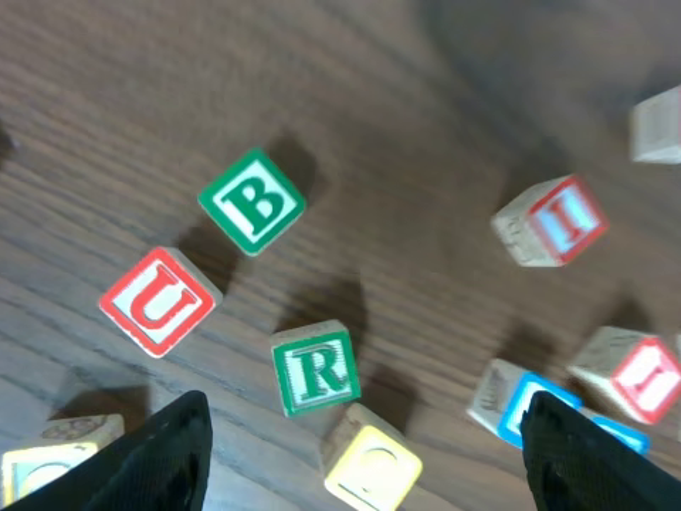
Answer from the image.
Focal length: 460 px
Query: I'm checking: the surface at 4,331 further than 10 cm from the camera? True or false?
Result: true
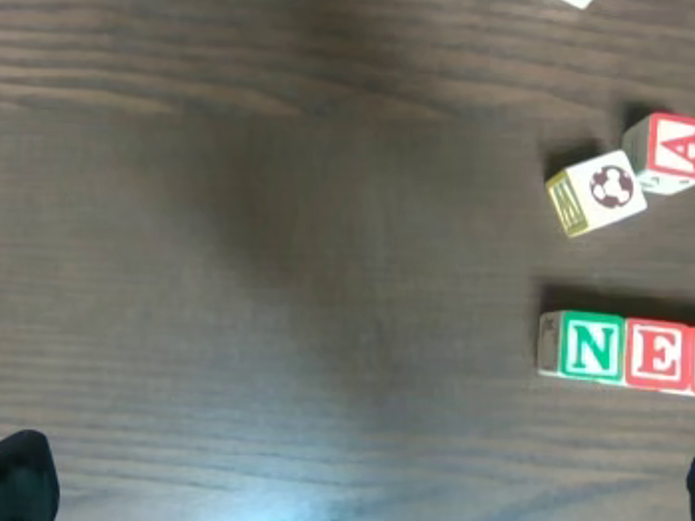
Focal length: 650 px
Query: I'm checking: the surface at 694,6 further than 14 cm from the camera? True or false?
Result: true
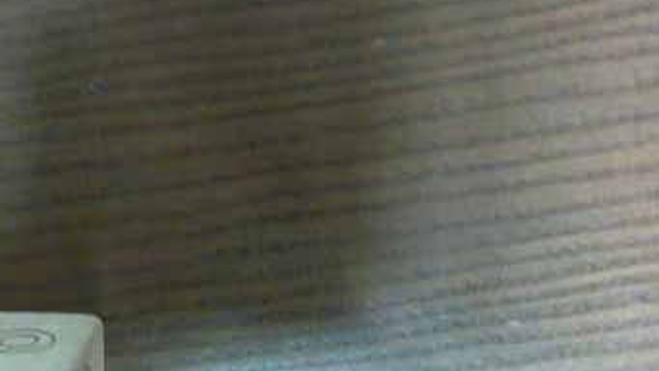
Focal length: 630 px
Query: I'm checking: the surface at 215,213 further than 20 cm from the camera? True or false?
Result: false
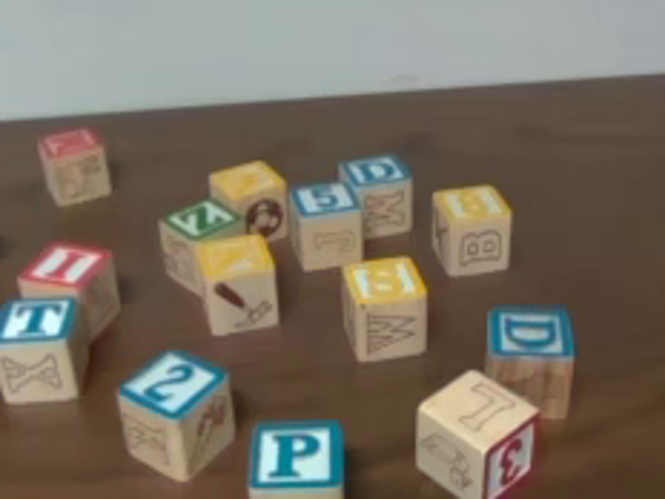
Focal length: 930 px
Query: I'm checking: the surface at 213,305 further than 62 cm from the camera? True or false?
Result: false
